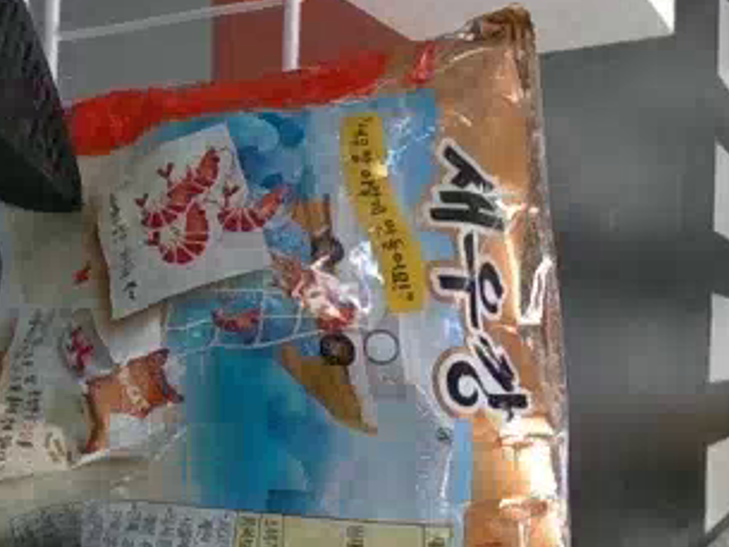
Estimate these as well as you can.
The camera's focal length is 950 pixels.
Of the spot at pixel (598, 290) and the spot at pixel (237, 294), the one farther from the camera is the spot at pixel (598, 290).
Given the spot at pixel (228, 512) and the spot at pixel (529, 237), the farther one from the lens is the spot at pixel (529, 237).
The spot at pixel (331, 402) sits 16.3cm from the camera.
The distance of the spot at pixel (228, 512) from the spot at pixel (331, 402) is about 2.6cm.
The camera's distance to the spot at pixel (610, 127) comes out to 372.0cm.
